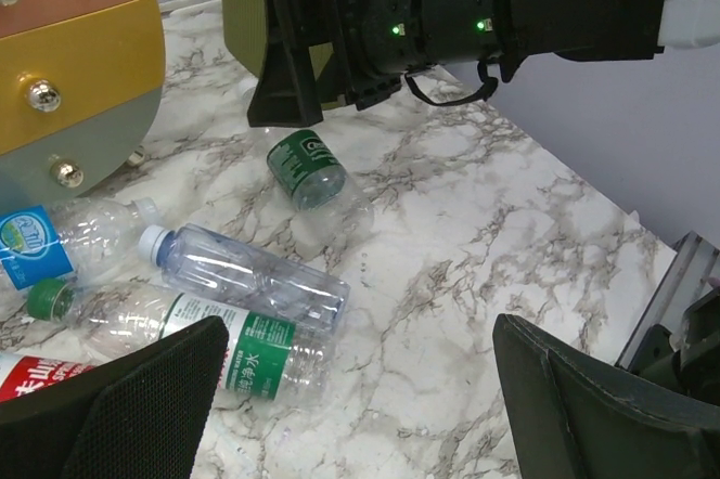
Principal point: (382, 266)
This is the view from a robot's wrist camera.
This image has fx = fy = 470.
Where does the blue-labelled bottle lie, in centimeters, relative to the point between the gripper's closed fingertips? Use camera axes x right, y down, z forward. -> (-25.4, -3.4, 19.4)
